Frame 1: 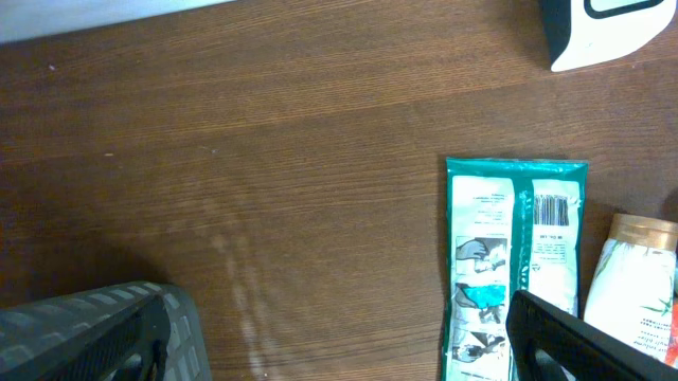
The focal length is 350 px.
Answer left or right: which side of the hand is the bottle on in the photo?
right
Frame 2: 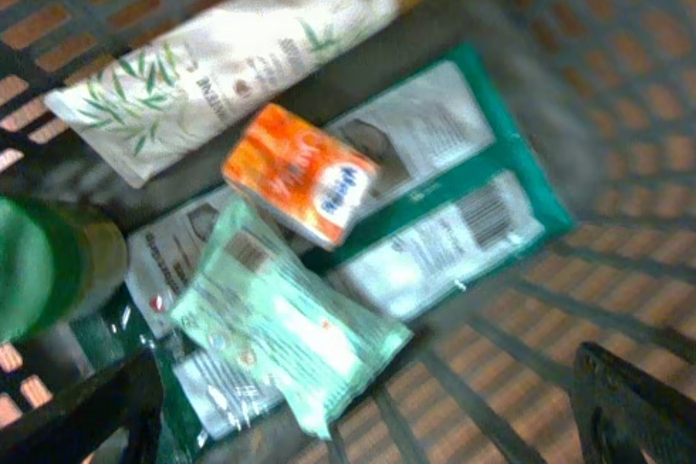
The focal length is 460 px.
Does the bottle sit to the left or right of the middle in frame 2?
left
